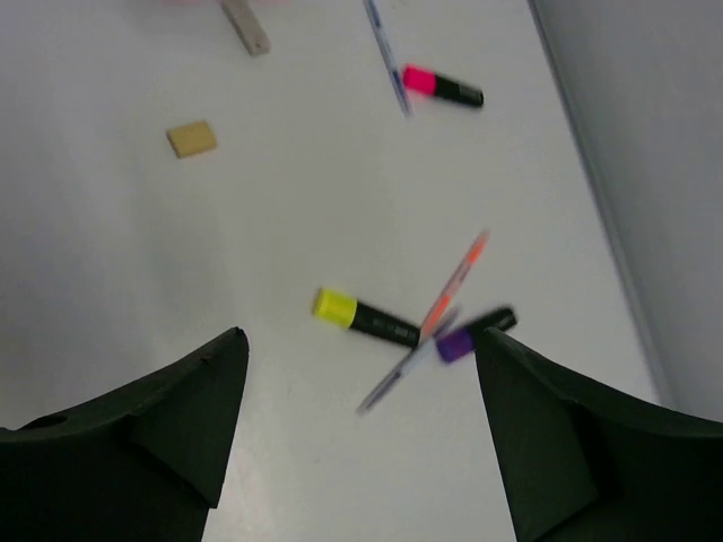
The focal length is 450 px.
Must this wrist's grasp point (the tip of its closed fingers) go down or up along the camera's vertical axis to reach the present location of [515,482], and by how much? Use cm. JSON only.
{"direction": "down", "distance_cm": 3.1}

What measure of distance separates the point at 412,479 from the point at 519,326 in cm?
20.2

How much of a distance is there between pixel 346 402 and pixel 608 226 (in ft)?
1.474

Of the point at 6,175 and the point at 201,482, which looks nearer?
the point at 201,482

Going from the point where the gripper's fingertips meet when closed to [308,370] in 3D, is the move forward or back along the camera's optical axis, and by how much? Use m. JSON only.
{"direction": "forward", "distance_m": 0.231}

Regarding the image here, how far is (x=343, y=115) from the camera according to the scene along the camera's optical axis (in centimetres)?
44.2

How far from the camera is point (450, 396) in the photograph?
437mm

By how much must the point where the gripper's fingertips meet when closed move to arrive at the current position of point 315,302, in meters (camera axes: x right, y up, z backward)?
(-0.045, -0.001, -0.245)

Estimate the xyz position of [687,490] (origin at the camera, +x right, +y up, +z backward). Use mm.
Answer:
(39, -26, -54)

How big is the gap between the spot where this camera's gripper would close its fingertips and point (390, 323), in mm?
259

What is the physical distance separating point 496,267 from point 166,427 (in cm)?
44.5

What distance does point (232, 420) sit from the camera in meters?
0.133

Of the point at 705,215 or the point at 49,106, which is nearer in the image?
the point at 49,106

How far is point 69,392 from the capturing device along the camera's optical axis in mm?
303

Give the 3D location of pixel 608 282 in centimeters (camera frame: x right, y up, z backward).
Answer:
(31.0, -0.8, -57.3)

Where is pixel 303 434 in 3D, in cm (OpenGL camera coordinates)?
(-5.5, -13.1, -36.8)

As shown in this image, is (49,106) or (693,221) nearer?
(49,106)

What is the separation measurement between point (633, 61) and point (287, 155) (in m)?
0.488

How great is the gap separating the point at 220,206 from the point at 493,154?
32.2 centimetres

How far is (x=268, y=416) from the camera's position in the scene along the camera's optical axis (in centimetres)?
35.9

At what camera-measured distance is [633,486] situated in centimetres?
6.4

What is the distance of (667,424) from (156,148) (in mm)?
384

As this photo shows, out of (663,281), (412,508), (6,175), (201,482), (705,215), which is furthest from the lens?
(663,281)

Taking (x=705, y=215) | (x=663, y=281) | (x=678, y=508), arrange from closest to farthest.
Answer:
(x=678, y=508) < (x=705, y=215) < (x=663, y=281)

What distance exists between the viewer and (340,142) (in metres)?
0.435

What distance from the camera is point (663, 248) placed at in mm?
600

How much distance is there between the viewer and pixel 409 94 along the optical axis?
484 mm
